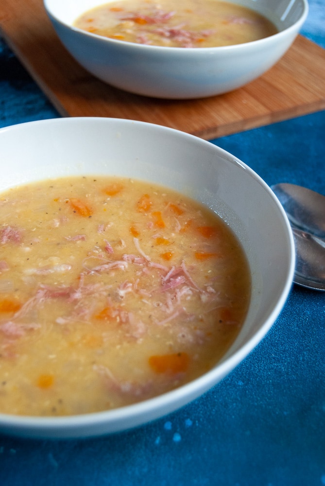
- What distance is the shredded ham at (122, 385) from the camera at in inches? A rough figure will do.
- 16 inches
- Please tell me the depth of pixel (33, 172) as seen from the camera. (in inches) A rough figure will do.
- 22 inches
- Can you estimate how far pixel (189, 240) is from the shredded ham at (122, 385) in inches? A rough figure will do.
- 5 inches
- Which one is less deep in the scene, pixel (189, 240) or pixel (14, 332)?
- pixel (14, 332)
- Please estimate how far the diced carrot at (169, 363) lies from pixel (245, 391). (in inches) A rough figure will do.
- 2 inches
